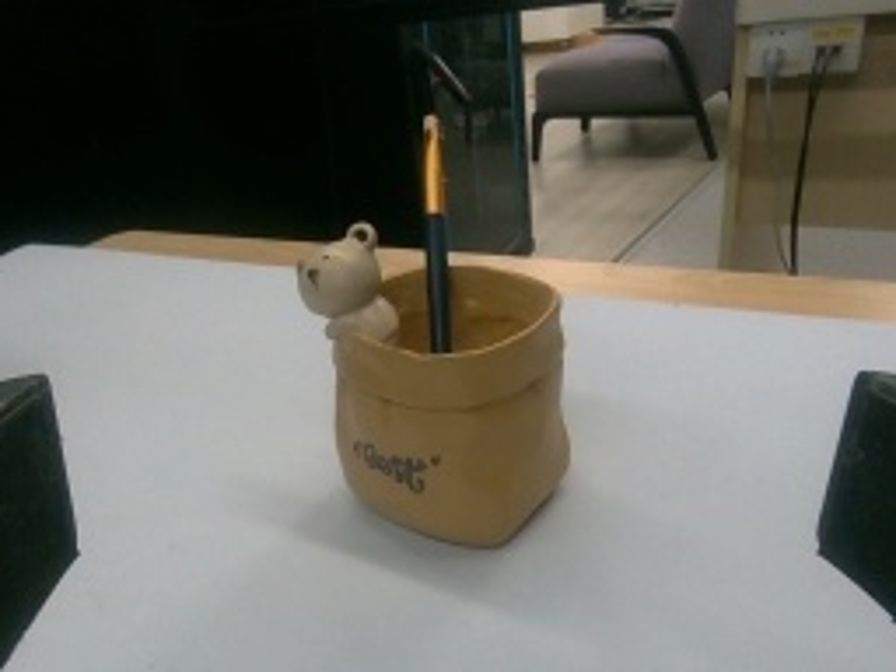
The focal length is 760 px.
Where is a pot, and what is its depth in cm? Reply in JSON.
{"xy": [453, 435], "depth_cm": 24.0}
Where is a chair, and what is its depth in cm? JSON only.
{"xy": [631, 68], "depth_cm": 308.2}
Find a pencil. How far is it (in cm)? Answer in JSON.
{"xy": [435, 225], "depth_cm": 27.7}
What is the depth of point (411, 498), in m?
0.260
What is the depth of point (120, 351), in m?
0.467
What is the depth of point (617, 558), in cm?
24.8
